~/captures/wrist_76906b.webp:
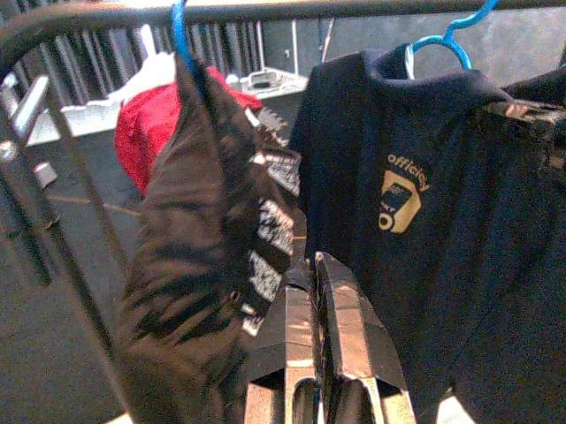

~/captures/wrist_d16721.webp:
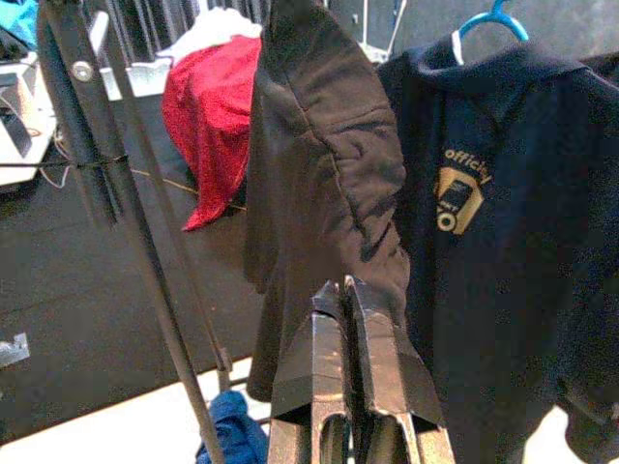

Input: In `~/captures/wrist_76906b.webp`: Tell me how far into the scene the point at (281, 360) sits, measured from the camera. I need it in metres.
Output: 0.069 meters
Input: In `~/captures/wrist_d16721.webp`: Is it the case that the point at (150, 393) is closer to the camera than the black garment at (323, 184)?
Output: no
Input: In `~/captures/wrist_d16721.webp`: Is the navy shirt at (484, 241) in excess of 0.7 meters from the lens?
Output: no
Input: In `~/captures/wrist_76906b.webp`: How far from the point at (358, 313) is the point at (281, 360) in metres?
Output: 0.021 meters
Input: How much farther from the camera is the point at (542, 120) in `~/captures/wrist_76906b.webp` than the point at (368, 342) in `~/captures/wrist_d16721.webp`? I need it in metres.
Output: 0.160 meters
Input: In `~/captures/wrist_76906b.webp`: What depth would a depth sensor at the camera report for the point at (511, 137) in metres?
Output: 0.273 meters
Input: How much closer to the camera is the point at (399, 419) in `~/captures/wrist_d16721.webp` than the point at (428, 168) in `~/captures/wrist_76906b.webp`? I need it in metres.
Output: 0.275 meters
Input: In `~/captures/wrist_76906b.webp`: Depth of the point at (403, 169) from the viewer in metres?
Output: 0.360 meters
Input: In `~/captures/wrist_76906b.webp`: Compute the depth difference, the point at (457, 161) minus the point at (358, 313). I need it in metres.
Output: 0.238 meters
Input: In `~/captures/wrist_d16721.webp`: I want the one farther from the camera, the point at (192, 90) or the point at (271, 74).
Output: the point at (192, 90)
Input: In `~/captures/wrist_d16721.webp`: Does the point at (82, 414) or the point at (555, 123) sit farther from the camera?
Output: the point at (82, 414)
